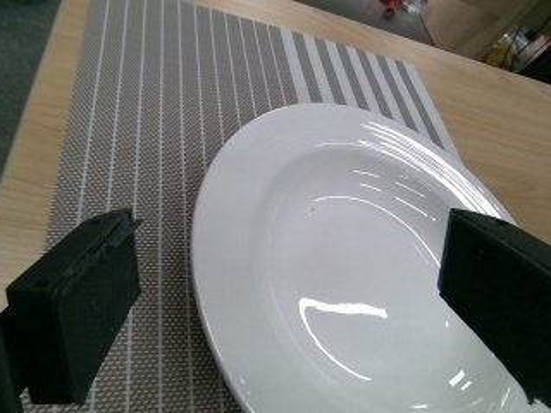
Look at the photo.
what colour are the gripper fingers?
black
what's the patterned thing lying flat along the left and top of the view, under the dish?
It's a striped placemat.
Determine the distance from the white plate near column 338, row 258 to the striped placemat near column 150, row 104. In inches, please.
Around 5.7 in.
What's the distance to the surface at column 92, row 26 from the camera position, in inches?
Estimated at 9.4 in.
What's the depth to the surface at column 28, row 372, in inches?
The surface at column 28, row 372 sits about 2.4 in away.
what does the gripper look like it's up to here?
probably picking up or placing a plate
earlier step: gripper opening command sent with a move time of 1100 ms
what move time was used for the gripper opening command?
1100 ms
